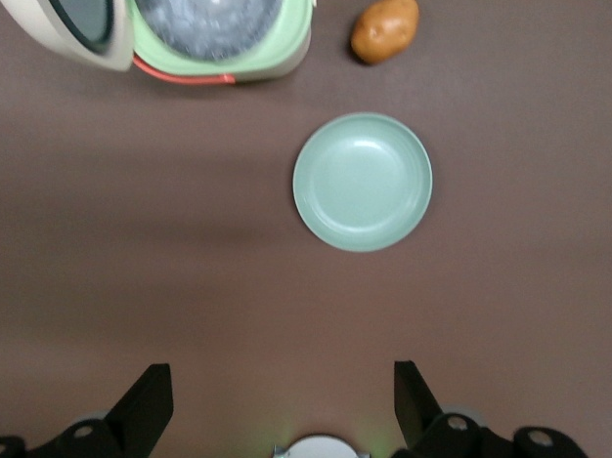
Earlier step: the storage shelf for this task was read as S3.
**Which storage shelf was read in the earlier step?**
The storage shelf was read as S3.

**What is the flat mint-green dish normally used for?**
Serving or holding food

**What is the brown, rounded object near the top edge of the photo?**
It is a potato.

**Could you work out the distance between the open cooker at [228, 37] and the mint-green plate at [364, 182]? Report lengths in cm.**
28.1 cm.

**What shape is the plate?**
Round

